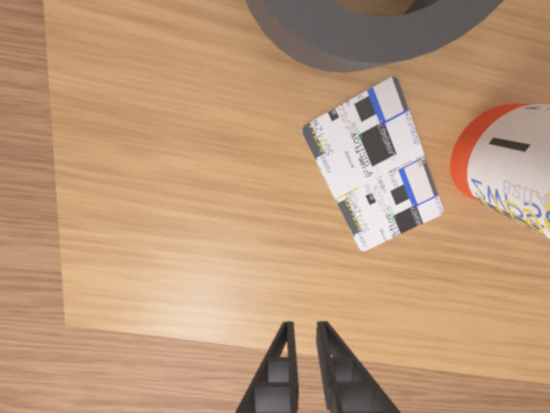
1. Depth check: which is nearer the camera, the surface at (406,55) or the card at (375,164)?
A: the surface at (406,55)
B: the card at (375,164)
A
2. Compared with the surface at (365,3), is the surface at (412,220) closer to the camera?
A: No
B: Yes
A
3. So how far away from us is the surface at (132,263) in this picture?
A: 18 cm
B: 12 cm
A
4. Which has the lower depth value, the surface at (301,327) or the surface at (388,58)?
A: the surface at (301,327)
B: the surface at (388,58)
B
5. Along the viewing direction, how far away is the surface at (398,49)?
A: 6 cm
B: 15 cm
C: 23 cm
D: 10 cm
D
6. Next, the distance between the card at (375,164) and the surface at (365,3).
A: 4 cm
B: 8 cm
B
